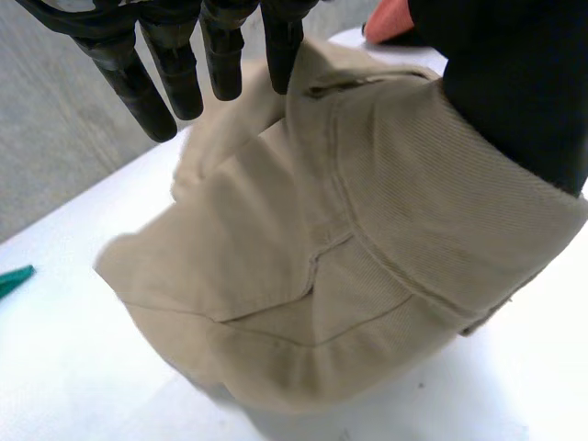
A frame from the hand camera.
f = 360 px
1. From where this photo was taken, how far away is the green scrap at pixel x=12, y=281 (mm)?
451 millimetres
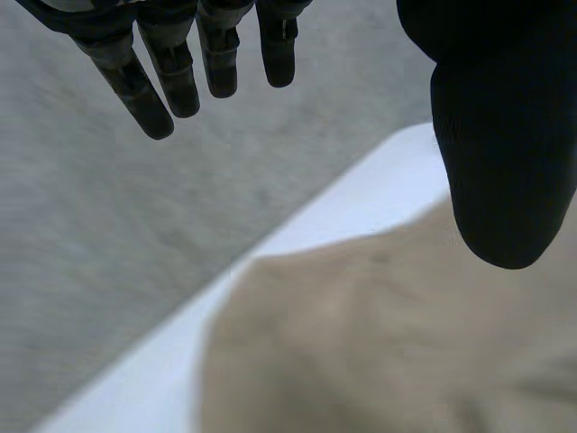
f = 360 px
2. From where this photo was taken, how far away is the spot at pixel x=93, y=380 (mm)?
517 millimetres
